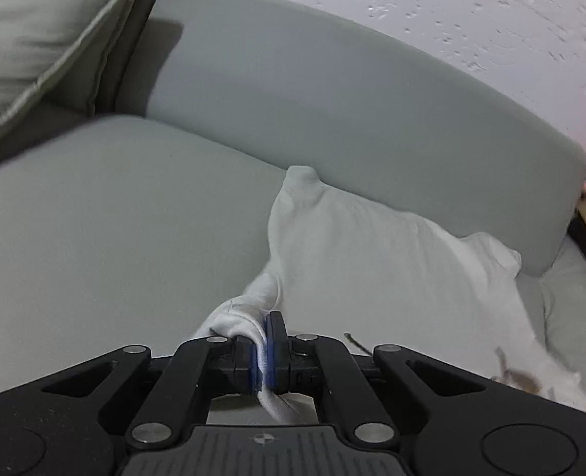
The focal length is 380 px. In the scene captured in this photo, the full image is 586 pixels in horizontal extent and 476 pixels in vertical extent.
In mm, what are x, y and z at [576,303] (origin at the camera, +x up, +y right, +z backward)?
(-107, 463, -488)

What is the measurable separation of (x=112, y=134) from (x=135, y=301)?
0.338 m

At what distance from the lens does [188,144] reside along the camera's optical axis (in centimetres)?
56.9

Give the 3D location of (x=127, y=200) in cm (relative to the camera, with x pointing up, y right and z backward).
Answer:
(4.4, -19.5, -42.0)

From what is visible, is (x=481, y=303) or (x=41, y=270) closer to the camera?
(x=41, y=270)

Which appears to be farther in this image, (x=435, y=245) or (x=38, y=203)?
(x=435, y=245)

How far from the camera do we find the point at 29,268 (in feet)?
0.975

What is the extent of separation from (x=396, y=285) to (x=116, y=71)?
2.026ft

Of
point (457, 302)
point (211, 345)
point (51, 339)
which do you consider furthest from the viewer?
point (457, 302)

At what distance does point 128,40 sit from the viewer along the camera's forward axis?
0.604 metres

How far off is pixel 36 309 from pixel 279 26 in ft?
1.797

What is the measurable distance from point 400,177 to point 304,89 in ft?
0.683

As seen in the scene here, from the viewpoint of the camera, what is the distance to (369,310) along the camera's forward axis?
396mm

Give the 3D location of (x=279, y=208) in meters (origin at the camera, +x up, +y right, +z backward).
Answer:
(0.037, -0.017, -0.487)

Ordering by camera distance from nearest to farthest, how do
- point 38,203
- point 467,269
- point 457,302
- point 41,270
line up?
point 41,270 < point 38,203 < point 457,302 < point 467,269

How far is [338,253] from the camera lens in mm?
456

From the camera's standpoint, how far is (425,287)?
0.457m

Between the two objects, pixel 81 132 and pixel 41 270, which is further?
pixel 81 132

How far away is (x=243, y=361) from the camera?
102mm

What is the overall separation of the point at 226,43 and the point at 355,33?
218 millimetres

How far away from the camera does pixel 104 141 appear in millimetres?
511

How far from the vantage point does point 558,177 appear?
54.5 centimetres

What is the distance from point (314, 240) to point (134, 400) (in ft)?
1.283
